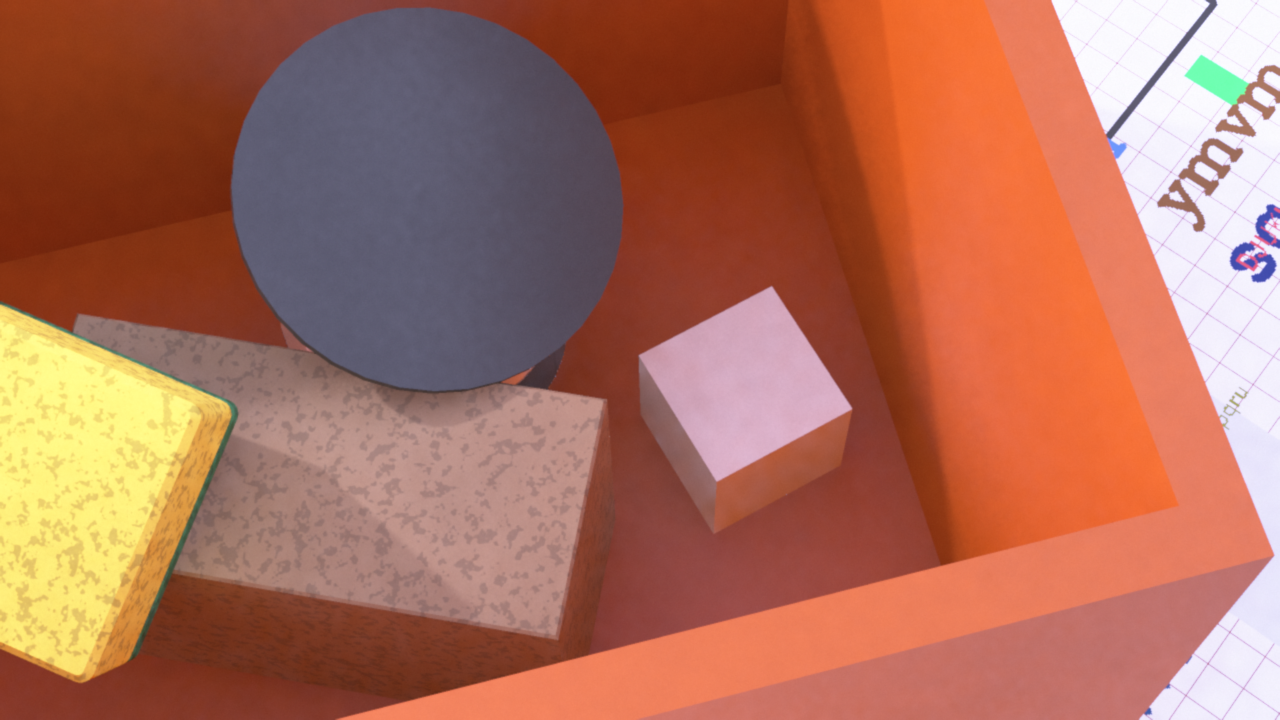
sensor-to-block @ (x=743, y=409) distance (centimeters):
58.9
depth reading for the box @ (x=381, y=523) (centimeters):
52.5
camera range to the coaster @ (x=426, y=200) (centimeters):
54.0
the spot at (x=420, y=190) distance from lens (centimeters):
54.0
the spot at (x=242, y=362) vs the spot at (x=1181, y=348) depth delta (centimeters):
13.7
